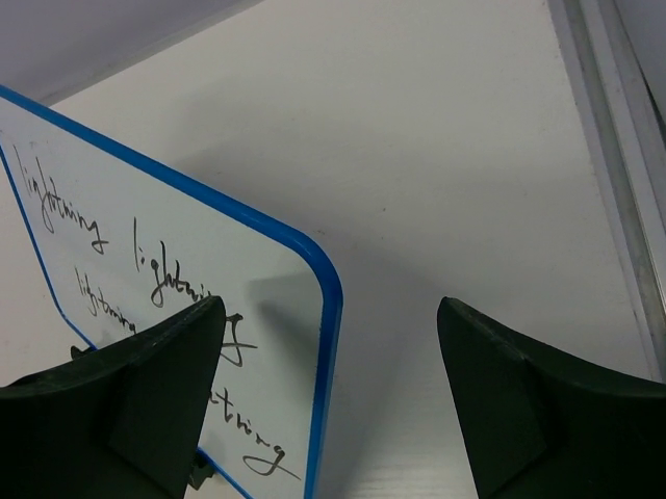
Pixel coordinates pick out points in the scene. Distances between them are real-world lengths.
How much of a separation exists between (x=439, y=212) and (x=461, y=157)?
0.041m

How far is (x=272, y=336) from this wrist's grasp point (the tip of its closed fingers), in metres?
0.029

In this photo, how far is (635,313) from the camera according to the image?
22.2 centimetres

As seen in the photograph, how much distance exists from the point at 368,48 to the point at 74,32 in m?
0.363

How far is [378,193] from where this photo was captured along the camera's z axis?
0.984ft

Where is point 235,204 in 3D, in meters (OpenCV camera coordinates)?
(-0.034, -0.016, 0.146)

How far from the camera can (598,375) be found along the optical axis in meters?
0.075

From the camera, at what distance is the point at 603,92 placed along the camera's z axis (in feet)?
0.853

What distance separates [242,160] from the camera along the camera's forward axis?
0.363 m

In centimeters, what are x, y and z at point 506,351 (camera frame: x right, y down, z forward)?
(3.9, 2.3, 9.0)

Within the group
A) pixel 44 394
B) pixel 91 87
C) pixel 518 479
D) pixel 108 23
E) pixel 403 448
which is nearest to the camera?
pixel 44 394

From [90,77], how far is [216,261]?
0.487 m

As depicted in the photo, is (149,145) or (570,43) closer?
(570,43)

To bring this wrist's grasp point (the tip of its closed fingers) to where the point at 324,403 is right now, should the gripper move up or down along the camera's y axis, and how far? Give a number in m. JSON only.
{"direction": "down", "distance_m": 0.043}

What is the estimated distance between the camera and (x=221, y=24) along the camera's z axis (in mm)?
422

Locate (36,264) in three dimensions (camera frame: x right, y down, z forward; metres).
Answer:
(-0.330, 0.019, 0.454)

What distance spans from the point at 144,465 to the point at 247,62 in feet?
1.247

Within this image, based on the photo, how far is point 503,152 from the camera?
269 mm

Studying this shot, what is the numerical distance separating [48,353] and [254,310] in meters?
0.367

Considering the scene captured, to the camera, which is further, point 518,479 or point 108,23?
point 108,23

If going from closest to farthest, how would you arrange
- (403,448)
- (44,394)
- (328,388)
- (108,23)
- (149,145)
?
(44,394)
(328,388)
(403,448)
(149,145)
(108,23)

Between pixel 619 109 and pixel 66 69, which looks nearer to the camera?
pixel 619 109

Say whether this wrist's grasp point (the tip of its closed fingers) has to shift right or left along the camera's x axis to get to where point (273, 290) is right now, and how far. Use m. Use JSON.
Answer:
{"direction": "left", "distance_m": 0.018}

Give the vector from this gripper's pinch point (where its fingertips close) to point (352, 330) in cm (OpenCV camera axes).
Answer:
(1.8, 3.8, 13.5)

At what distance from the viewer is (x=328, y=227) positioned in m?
0.311

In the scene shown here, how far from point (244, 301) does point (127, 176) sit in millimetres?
81

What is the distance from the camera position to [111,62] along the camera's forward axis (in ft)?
1.645
